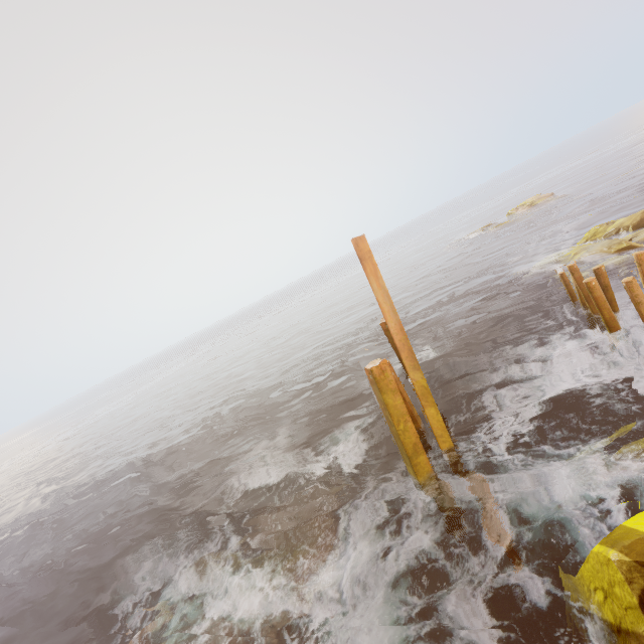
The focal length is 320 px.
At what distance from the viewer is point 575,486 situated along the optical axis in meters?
5.71

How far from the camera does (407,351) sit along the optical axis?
22.9 ft

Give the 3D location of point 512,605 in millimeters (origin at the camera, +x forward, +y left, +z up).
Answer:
(4898, -2901, -4309)

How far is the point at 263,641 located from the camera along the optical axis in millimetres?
5602

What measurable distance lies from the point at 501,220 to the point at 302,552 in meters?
48.1

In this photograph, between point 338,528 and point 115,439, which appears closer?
point 338,528

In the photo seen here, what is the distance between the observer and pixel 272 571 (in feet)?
23.1

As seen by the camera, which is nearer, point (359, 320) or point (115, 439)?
point (359, 320)

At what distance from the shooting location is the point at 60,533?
53.4 feet

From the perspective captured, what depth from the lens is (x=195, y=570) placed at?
9.02 metres

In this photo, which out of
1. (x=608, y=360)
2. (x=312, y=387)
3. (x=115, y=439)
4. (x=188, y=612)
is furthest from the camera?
(x=115, y=439)

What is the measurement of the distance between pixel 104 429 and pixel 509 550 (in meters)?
50.4

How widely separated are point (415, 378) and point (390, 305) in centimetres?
172

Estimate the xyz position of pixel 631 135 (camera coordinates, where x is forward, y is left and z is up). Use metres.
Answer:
(68.62, -65.94, 39.78)

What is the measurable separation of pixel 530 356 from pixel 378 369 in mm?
7284

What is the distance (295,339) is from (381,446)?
26.1m

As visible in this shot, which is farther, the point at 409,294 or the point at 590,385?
the point at 409,294

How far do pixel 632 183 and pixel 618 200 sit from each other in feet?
17.9

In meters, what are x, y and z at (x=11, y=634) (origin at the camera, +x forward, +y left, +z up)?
(10.40, 10.02, -10.09)

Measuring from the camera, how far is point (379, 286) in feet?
22.2

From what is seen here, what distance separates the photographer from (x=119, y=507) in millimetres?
15773

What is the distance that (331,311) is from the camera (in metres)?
42.2

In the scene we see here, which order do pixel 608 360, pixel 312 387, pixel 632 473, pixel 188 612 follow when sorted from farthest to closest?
1. pixel 312 387
2. pixel 608 360
3. pixel 188 612
4. pixel 632 473
